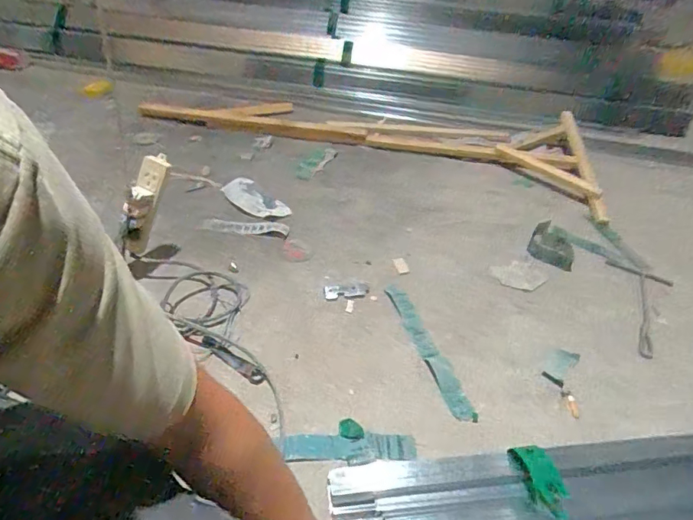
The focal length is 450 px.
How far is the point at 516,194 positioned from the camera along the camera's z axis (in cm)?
133.0

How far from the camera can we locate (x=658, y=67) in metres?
1.811

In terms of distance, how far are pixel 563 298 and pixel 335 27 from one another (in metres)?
1.823

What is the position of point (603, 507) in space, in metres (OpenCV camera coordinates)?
(0.366, 0.353, 0.643)

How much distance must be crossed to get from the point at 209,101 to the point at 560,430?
1.598 metres

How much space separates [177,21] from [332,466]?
187.3 cm

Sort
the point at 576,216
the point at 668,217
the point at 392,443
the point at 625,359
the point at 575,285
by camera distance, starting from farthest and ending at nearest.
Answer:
the point at 668,217, the point at 576,216, the point at 575,285, the point at 625,359, the point at 392,443

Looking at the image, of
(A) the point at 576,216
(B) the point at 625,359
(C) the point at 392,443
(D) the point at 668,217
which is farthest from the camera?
(D) the point at 668,217

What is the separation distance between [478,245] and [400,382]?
45.8 centimetres

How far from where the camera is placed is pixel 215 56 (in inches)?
68.06

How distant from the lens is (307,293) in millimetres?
971

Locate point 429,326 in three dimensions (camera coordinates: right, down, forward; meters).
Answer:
(0.170, 0.135, 0.922)

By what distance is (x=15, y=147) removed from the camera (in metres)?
0.168

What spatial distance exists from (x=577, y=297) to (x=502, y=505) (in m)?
0.538

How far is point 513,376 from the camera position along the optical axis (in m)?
0.837

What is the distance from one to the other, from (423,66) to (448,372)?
1.424 metres

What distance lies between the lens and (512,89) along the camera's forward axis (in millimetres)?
1833

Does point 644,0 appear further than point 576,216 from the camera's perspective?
Yes

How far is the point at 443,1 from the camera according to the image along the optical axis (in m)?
2.014

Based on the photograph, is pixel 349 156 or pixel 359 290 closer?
pixel 359 290

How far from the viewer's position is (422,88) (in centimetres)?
181.2

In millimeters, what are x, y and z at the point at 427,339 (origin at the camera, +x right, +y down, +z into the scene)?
(160, 157, 893)

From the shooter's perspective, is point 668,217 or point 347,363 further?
point 668,217
